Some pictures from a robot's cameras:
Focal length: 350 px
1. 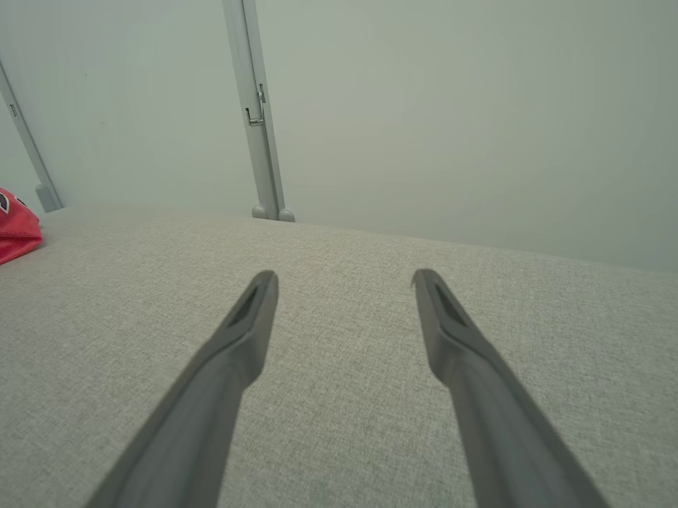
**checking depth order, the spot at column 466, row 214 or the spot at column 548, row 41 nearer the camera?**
The spot at column 548, row 41 is in front.

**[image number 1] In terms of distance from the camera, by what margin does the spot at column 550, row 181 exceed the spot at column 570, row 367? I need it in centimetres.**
Close to 31.5 cm.

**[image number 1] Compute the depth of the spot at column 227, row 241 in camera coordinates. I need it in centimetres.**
34.2 cm.

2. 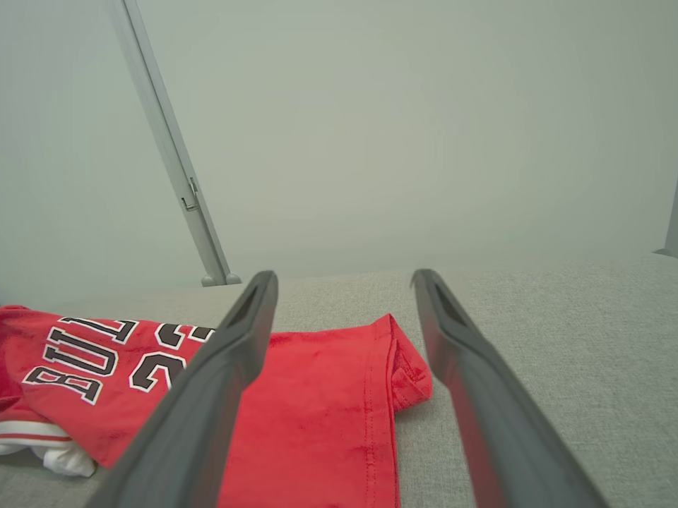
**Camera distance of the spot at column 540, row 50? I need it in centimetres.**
52.0 cm, roughly.

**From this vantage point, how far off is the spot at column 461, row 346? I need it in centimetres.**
It's 7.9 cm away.

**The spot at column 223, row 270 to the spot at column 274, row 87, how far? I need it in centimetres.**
I'd say 44.3 cm.

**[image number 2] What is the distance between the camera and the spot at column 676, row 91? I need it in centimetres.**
Approximately 49.2 cm.

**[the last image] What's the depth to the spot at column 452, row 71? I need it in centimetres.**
I'd estimate 56.5 cm.

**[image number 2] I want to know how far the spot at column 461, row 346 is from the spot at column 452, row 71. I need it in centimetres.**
Just about 60.2 cm.

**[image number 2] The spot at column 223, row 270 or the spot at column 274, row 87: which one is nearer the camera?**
The closer one is the spot at column 274, row 87.

